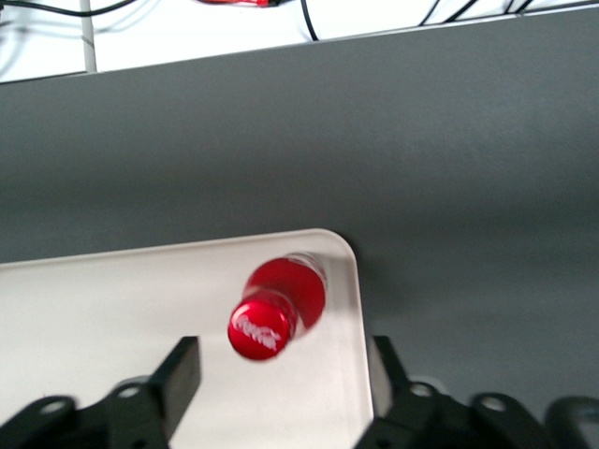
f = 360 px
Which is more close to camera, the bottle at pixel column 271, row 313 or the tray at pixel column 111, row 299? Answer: The bottle is the nearer one.
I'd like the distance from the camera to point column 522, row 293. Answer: Somewhere near 31.6 centimeters.
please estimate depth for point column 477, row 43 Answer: Estimated at 32.8 centimeters.
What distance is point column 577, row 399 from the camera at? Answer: Roughly 30.9 centimeters.
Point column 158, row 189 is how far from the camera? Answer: 33.5 centimeters or so.
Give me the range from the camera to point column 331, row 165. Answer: 32.9 centimeters from the camera.
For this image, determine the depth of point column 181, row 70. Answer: Its depth is about 33.9 centimeters.
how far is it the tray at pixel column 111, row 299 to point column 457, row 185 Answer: Close to 33.2 centimeters.
